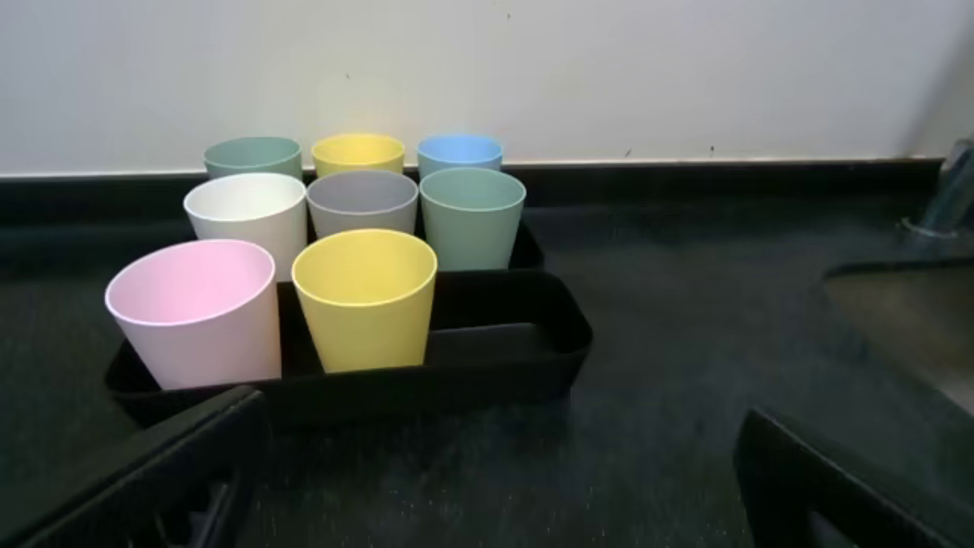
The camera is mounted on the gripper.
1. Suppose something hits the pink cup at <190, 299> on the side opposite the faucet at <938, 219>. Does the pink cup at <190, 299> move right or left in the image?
Right
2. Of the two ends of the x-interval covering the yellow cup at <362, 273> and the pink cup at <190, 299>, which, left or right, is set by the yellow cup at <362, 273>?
Right
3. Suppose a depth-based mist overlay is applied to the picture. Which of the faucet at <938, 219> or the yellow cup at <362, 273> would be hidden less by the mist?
The yellow cup
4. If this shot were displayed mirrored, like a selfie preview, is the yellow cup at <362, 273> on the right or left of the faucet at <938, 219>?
Right
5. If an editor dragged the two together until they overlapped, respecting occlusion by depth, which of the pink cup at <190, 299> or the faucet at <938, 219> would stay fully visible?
The pink cup
